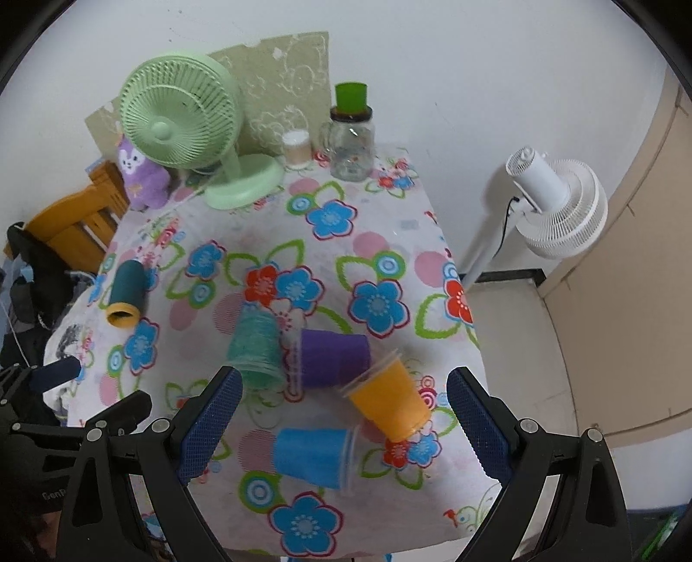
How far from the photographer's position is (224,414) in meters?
0.094

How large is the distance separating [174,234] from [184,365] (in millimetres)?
276

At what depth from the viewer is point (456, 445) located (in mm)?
259

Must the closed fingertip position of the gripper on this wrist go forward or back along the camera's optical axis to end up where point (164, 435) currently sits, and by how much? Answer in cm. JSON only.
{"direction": "back", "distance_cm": 6.7}

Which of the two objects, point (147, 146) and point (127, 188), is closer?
point (147, 146)

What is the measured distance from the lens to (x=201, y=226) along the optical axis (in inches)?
17.37

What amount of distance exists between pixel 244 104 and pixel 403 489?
697 mm

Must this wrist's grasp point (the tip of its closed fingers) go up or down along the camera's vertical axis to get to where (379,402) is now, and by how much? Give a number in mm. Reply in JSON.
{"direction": "down", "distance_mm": 65}

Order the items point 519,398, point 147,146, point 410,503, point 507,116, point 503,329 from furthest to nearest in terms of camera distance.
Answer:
point 503,329, point 519,398, point 507,116, point 147,146, point 410,503

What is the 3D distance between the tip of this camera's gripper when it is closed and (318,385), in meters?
0.145

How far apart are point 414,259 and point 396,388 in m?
0.212

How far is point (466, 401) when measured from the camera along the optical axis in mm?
94

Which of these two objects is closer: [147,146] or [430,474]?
[430,474]

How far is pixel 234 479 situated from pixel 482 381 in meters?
0.332

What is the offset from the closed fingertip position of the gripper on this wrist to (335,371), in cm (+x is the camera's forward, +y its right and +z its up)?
(12.9, -0.9, -3.9)

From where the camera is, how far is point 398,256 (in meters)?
0.389

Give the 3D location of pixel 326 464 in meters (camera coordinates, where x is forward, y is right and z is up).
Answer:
(0.204, -0.016, -0.150)

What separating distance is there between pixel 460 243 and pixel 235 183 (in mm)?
772

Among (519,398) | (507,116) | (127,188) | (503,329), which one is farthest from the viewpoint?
(503,329)

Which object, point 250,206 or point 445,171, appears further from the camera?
point 445,171

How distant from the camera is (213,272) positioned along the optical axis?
38.8cm

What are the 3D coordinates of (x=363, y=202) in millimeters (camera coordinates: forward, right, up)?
(448, 34, 163)

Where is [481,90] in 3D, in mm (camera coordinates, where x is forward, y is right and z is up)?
(405, 310, 465)

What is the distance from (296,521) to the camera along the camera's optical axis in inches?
8.71

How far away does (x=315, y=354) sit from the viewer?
9.92 inches

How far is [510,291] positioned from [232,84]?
1.396 m

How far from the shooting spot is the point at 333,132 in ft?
1.299
